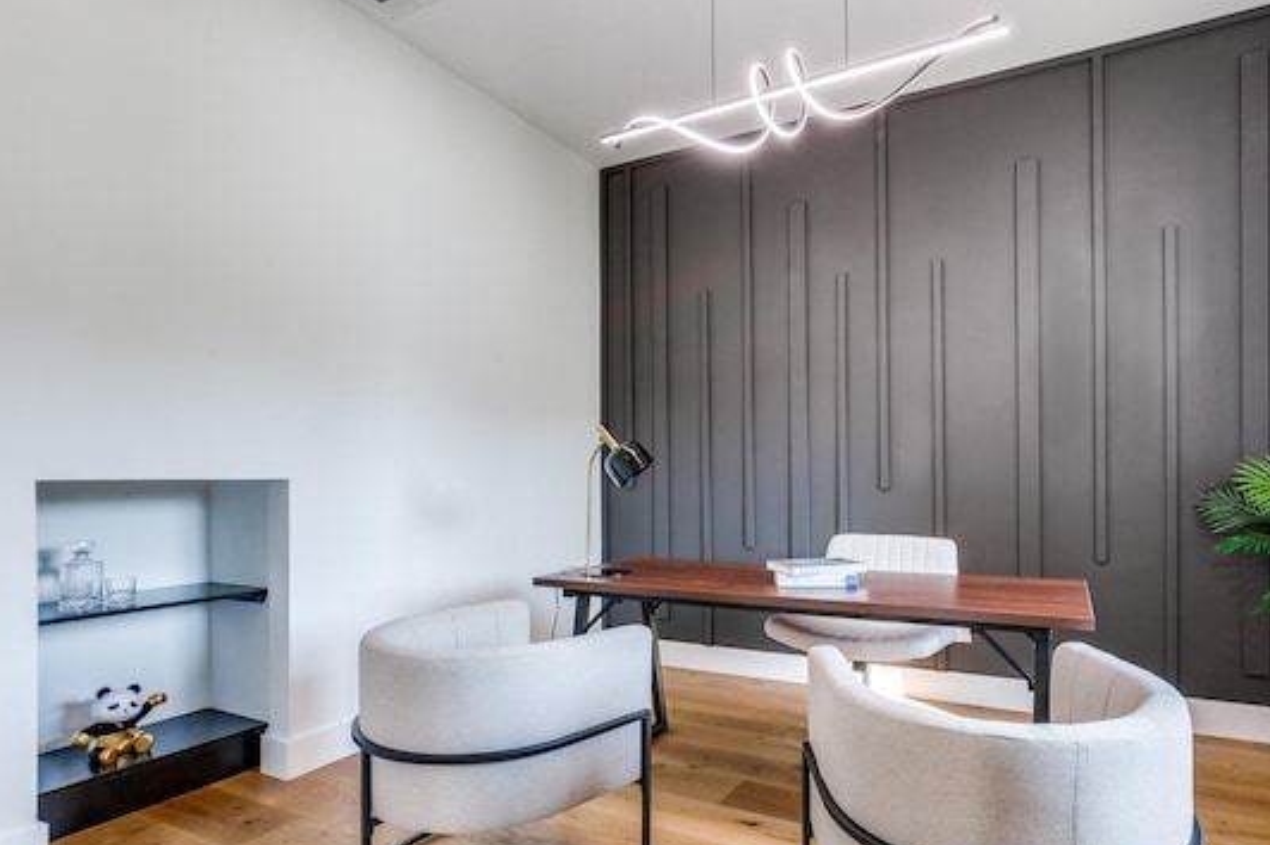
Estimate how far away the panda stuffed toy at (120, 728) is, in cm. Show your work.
Endpoints: (72, 740), (154, 740)
Physical size ~ 26.3 cm
Size in pixels = 154 - 72 = 82 px
Focal length ~ 720 px
Distance from the camera = focal length * physical size / size in pixels = 720 * 26.3 / 82 = 230.9 cm
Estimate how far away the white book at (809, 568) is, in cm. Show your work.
Endpoints: (767, 568), (862, 565)
Physical size ~ 30.0 cm
Size in pixels = sqrt((862 - 767)**2 + (568 - 565)**2) = 95 px
Distance from the camera = focal length * physical size / size in pixels = 720 * 30.0 / 95 = 227.4 cm
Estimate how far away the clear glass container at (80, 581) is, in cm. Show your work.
Endpoints: (82, 542), (79, 612)
Physical size ~ 22.2 cm
Size in pixels = sqrt((82 - 79)**2 + (612 - 542)**2) = 70 px
Distance from the camera = focal length * physical size / size in pixels = 720 * 22.2 / 70 = 228.3 cm
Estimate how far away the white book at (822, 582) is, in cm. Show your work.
Endpoints: (775, 581), (860, 581)
Physical size ~ 26.4 cm
Size in pixels = 860 - 775 = 85 px
Distance from the camera = focal length * physical size / size in pixels = 720 * 26.4 / 85 = 223.6 cm
